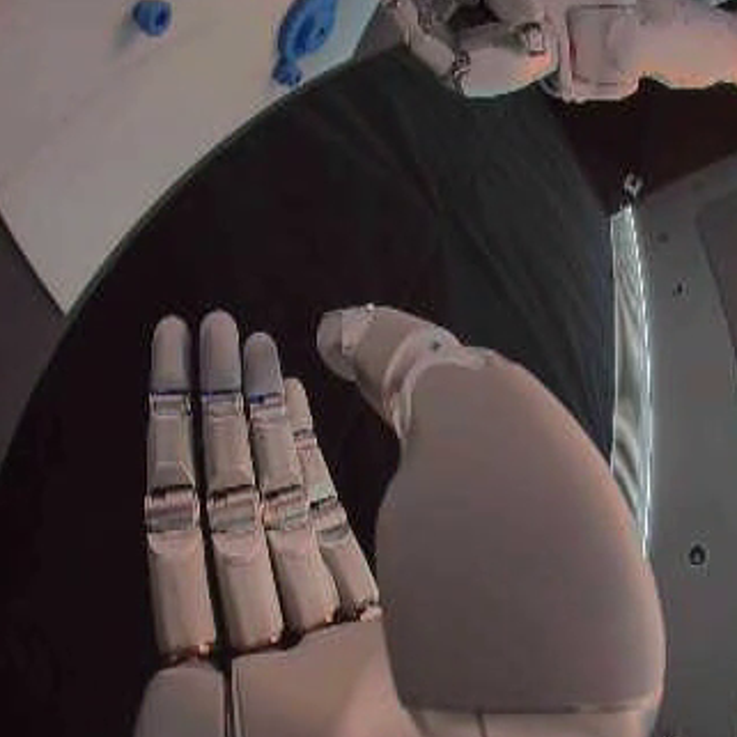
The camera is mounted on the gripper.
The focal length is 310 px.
what depth is the point at (639,189) at
Tell me briefly. 1.74 m or so.
Hey, which is nearer the camera, the point at (655,490) or the point at (630,389)? Answer in a sentence. The point at (655,490) is in front.
How far does the point at (223,182) sit from the point at (630,389)? Tell me briefly. Approximately 2.15 m.
Estimate the distance between the camera and the point at (618,194). Answer in a sentence. The camera is 1.93 m from the point at (618,194).
What is the direct line distance between the point at (627,334) and the point at (618,194)? Tell me briefly. About 1.08 m.
What depth does the camera see the point at (223,182) at? Answer in a sentence. It's roughly 0.24 m from the lens.
What's the distance to the point at (623,285) from the camera position? Answer in a sentence. It's 1.79 m away.
